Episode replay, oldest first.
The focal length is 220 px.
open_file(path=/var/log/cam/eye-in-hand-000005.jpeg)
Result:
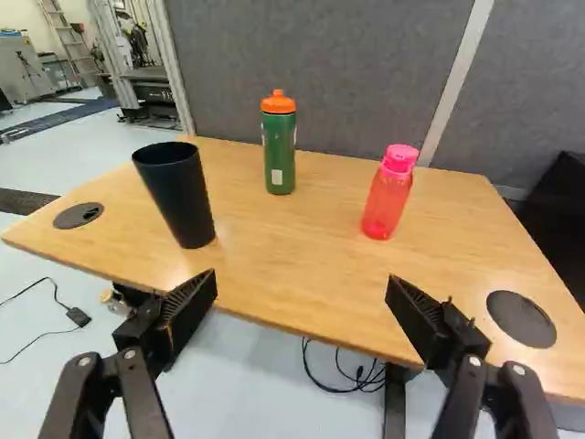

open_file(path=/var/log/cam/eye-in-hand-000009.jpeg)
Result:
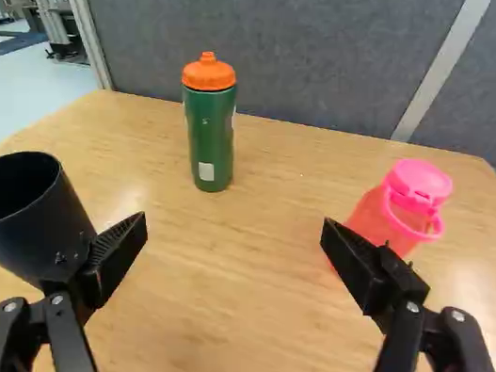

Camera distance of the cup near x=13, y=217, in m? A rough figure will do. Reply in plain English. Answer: The cup near x=13, y=217 sits about 0.16 m away.
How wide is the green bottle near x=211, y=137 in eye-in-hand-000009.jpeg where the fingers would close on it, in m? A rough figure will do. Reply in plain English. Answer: My estimate is 0.07 m.
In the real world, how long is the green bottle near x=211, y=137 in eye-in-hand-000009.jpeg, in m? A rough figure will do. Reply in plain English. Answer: Around 0.22 m long.
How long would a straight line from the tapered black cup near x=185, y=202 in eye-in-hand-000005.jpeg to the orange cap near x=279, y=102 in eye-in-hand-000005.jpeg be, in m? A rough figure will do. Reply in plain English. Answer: My estimate is 0.26 m.
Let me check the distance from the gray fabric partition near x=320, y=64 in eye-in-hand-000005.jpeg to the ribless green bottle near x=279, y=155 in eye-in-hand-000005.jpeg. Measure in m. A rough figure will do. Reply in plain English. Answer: Straight line: 0.36 m.
